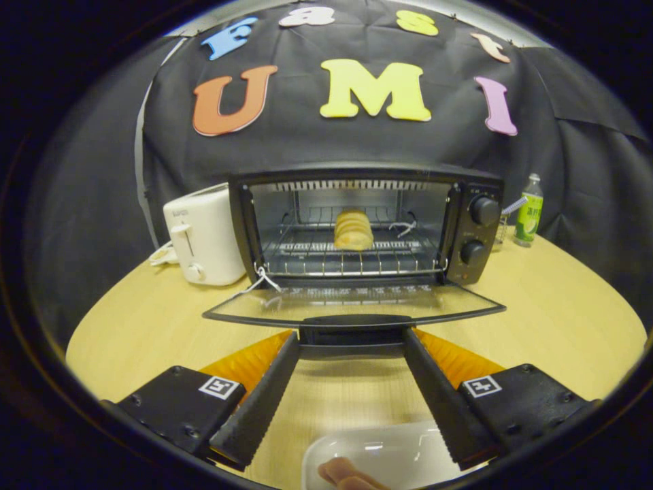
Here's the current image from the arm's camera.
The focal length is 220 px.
Find the depth of the surface at (x=429, y=342).
Answer:
4.4 inches.
does the surface at (x=326, y=281) sit further than 5 inches away from the lens
Answer yes or no.
Answer:
yes
Which of the surface at (x=249, y=228) and the surface at (x=356, y=112) is the camera farther from?
Answer:
I think the surface at (x=356, y=112).
Now determine: the surface at (x=160, y=256) or the surface at (x=469, y=382), which is farther from the camera?
Answer:
Looks like the surface at (x=160, y=256).
What's the camera depth reading for the surface at (x=313, y=376)?
Answer:
The depth is 7.0 inches.
How far is it from the surface at (x=249, y=228) over to the surface at (x=160, y=256)?
Answer:
It comes to 14.9 inches.
